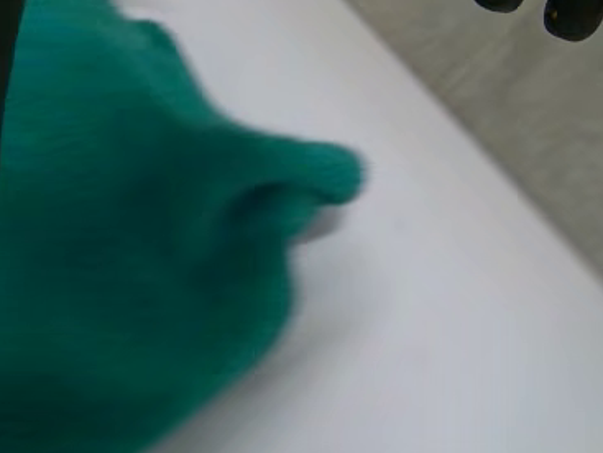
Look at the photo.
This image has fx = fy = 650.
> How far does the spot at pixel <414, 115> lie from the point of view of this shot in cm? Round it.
62 cm.
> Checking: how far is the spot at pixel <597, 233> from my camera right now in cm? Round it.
63 cm.
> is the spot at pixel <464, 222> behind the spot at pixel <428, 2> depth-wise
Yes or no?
No.
